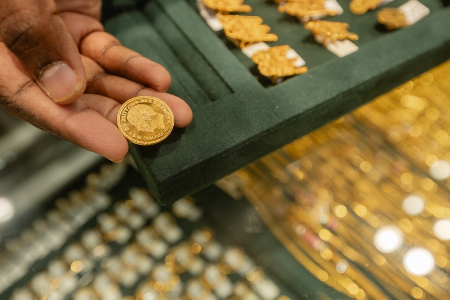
The breadth of the gold coin seen at (145, 120) is about 21 millimeters.
Taking depth into account, the gold coin seen at (145, 120) and the gold jewellery piece seen at (246, 30) are 80 millimeters apart.
The longest side of the gold jewellery piece seen at (246, 30) is approximately 30 millimeters.
Of the gold jewellery piece seen at (246, 30) and the gold coin seen at (145, 120), the more distant from the viewpoint is the gold jewellery piece.
